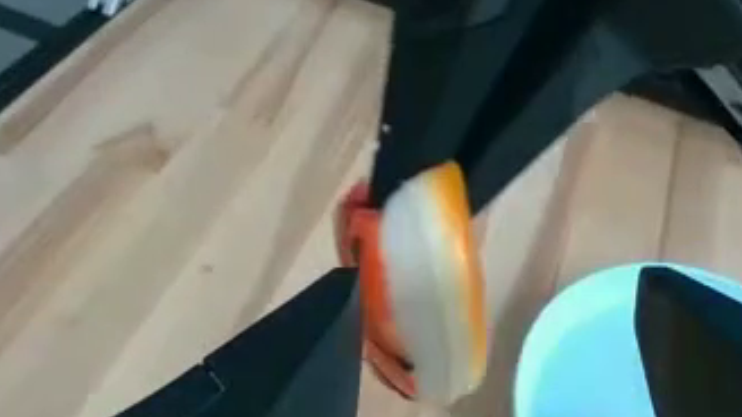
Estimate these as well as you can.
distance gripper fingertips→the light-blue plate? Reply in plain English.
The distance separating the light-blue plate from the fingertips is 273 mm.
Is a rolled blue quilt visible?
No
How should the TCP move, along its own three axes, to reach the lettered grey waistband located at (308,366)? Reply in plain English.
I can't answer that: there isn't a lettered grey waistband in the photo.
